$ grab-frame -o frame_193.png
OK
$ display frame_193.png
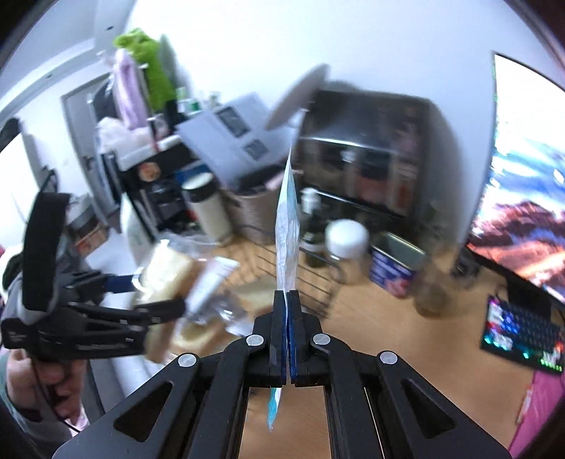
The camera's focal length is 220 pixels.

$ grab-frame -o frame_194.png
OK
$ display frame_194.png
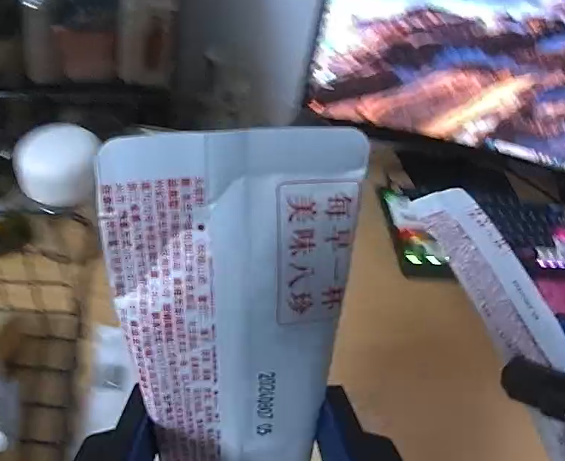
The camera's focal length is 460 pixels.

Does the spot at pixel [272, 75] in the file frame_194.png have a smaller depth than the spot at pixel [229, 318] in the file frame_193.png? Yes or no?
no
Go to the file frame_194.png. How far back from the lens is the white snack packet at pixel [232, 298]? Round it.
about 3 inches
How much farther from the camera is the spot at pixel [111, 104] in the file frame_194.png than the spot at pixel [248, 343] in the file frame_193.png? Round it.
12 inches
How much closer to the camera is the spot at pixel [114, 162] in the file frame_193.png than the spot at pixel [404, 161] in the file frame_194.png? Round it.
9 inches
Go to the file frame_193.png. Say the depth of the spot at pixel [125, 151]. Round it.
about 15 inches
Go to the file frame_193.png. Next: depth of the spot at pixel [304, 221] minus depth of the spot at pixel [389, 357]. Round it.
about 14 inches
